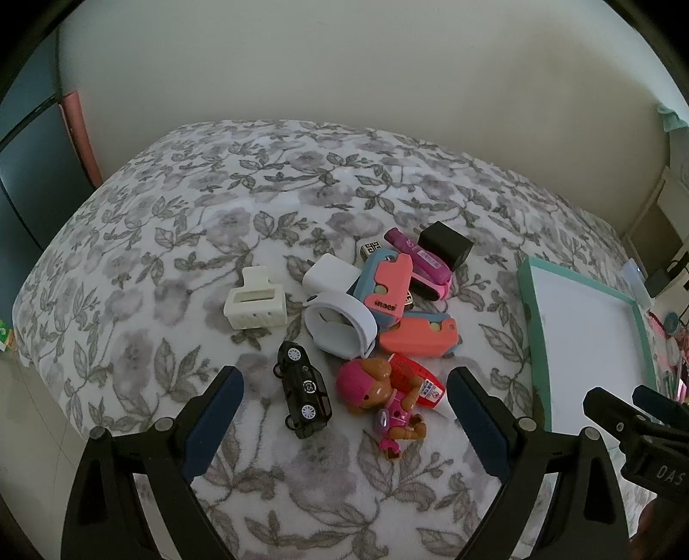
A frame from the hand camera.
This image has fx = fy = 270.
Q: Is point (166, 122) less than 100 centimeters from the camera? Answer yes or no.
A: yes
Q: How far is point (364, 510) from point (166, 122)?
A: 103.4 centimeters
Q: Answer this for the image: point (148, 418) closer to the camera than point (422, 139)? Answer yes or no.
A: yes
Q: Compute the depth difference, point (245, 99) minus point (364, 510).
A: 36.2 centimeters
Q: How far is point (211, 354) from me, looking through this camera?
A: 21.3 centimeters
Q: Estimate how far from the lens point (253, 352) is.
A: 21.9 centimeters
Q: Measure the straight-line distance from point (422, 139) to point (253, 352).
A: 55.0 centimeters
